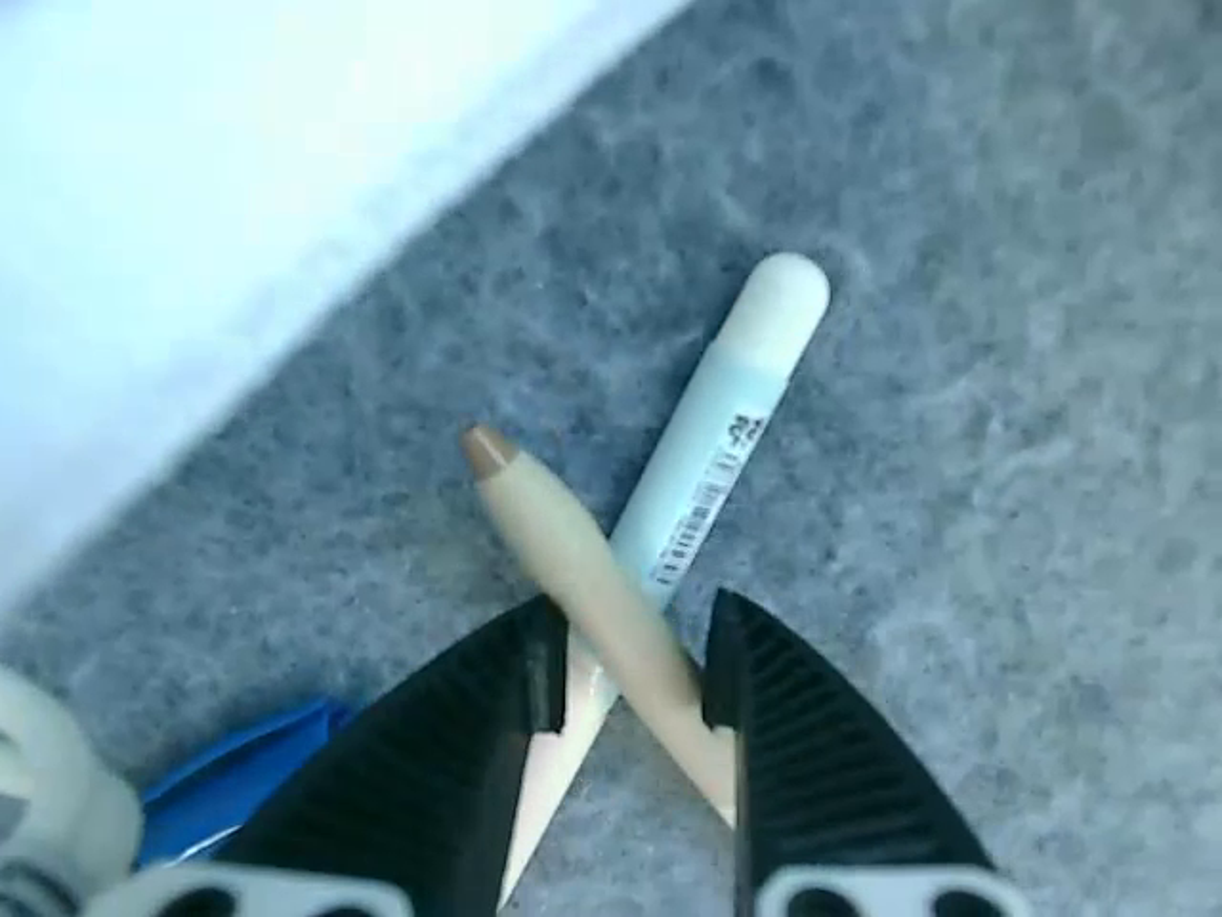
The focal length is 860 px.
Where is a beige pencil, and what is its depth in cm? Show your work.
Position in the image: (575, 545)
Edge pixels: (584, 636), (642, 593)
Size in pixels = √((642 − 584)² + (636 − 593)²) = 72 px
Physical size ≈ 1.1 cm
Depth = focal length × physical size ÷ size in pixels = 860 × 1.1 ÷ 72 = 13.1 cm
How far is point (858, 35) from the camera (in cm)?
11.5
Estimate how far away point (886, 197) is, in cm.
12.2
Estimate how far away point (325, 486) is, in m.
0.131
